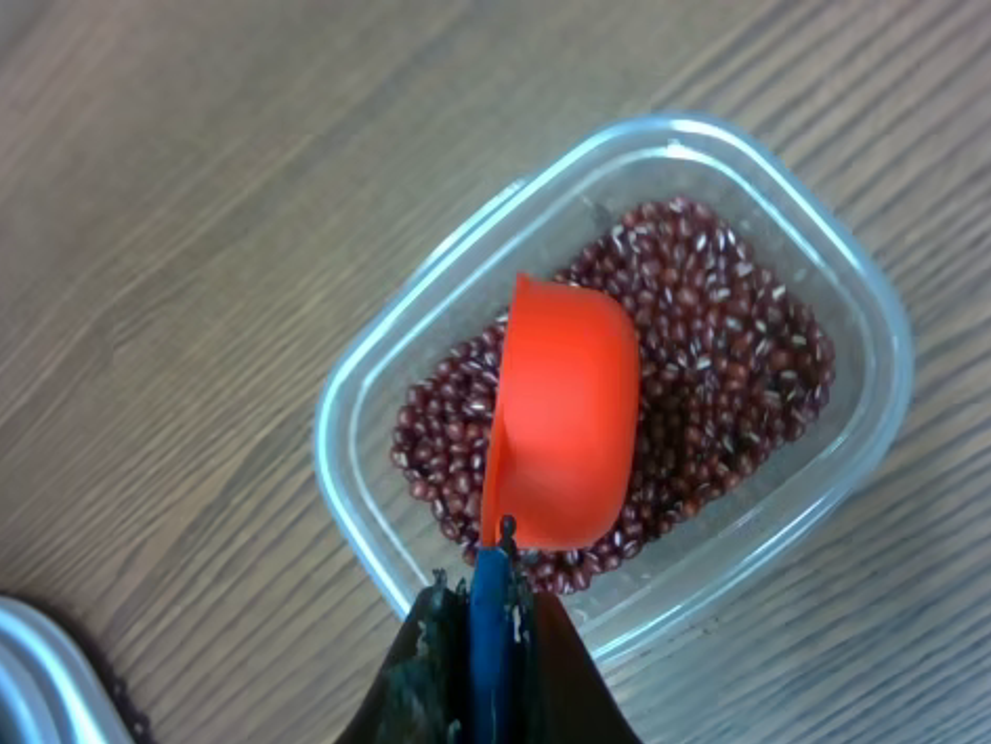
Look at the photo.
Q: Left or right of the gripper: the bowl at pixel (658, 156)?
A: Right, as far as I can tell.
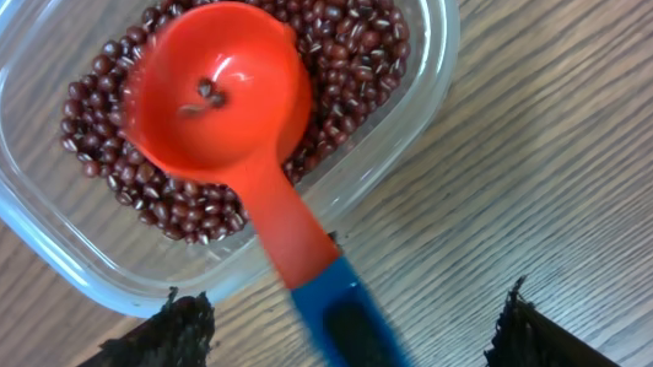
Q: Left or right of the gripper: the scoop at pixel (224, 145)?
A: Left, as far as I can tell.
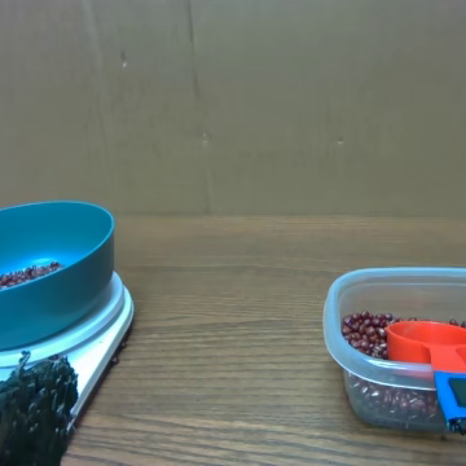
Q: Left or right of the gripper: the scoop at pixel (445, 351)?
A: Right, as far as I can tell.
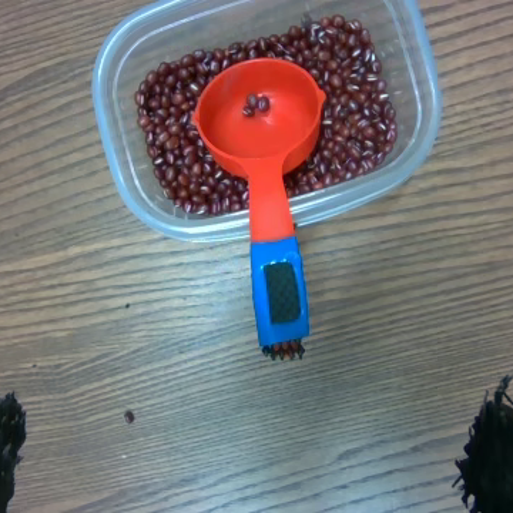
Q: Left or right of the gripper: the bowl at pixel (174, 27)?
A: Left, as far as I can tell.
